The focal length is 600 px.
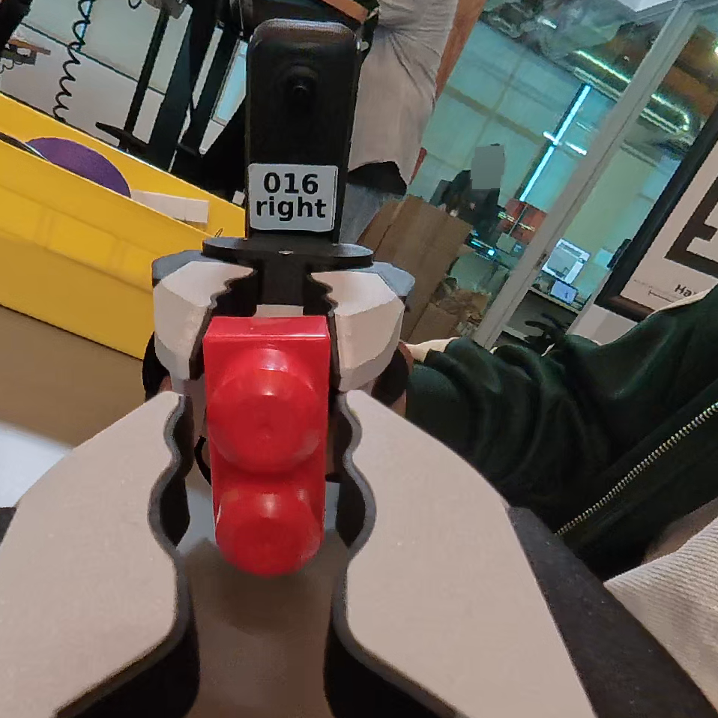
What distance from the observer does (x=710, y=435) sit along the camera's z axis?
34.6 centimetres

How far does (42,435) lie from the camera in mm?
281

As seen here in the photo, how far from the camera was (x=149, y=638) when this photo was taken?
0.065 m

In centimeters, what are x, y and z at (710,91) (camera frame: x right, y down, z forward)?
(214.6, -161.9, 448.5)

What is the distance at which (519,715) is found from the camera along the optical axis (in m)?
0.063

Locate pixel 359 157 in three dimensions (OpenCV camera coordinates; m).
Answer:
(-0.028, -0.618, 2.057)

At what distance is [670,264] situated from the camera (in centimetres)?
94.1

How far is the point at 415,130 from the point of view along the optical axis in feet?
6.863

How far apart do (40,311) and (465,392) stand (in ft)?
0.937

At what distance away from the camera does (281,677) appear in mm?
217

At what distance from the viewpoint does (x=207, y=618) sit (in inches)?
8.84

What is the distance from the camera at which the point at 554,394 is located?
16.39 inches

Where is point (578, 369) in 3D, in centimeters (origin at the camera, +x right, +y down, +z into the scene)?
(14.4, 1.2, 44.4)
